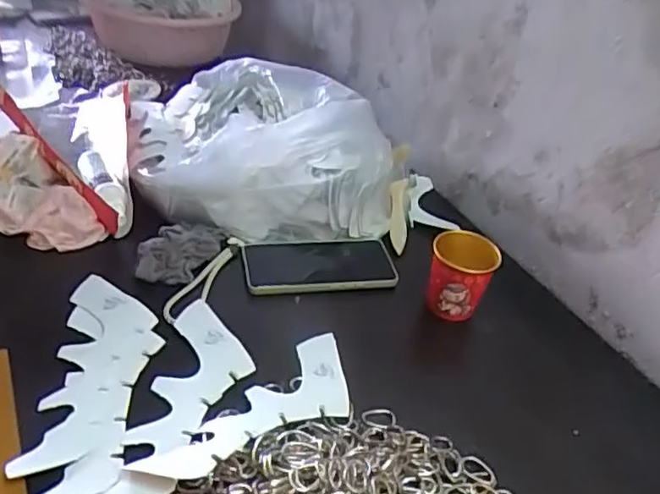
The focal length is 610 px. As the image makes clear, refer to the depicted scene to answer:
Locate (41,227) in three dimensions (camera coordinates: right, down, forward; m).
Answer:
(-0.301, -0.021, 0.639)

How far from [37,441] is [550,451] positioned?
416 mm

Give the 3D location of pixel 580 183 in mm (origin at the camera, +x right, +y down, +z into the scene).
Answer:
(264, -66, 643)

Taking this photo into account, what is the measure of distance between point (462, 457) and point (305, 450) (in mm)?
130

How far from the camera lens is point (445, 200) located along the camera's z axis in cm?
83.2

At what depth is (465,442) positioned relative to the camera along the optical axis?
1.686ft

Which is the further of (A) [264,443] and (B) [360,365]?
(B) [360,365]

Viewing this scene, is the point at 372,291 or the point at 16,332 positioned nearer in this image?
the point at 16,332

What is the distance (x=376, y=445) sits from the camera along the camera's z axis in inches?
19.37

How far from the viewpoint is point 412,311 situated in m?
0.65

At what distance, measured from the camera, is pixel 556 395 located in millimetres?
567

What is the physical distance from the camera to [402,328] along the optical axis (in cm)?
62.3

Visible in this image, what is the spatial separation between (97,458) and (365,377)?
0.23 metres

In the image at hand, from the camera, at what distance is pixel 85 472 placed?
17.76 inches

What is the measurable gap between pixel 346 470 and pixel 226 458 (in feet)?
0.30

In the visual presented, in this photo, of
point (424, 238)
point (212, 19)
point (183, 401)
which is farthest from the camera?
point (212, 19)

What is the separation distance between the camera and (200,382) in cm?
52.8

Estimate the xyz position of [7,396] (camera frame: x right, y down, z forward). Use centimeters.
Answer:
(-26.0, 12.0, 49.3)

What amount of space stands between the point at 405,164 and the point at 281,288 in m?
0.28

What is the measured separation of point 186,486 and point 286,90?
0.51 m

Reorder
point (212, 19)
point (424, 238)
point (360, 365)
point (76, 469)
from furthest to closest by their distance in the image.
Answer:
point (212, 19)
point (424, 238)
point (360, 365)
point (76, 469)

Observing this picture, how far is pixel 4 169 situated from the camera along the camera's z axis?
645mm

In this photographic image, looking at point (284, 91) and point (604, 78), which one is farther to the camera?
point (284, 91)
